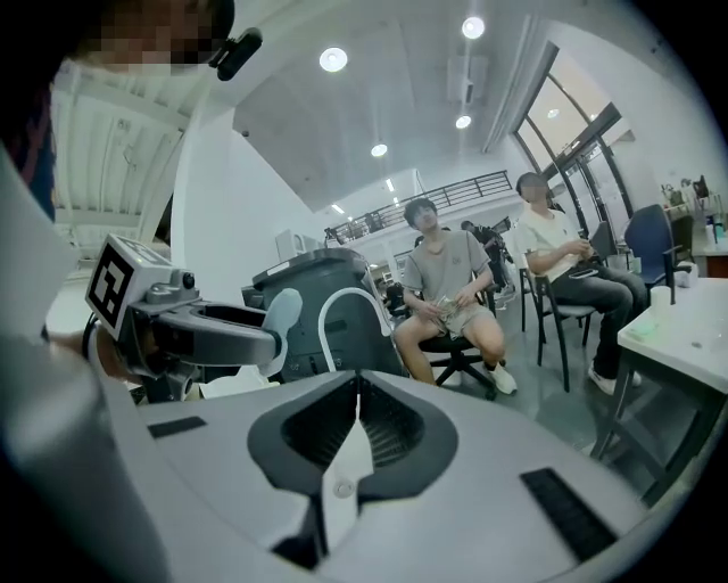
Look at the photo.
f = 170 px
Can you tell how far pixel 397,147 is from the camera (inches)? 170.1 in
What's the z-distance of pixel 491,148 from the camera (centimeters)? 409.9 cm
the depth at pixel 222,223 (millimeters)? 630 mm
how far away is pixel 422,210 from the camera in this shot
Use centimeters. 100.1 cm
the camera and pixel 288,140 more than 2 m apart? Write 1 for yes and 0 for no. 1
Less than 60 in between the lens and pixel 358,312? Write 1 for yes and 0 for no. 1
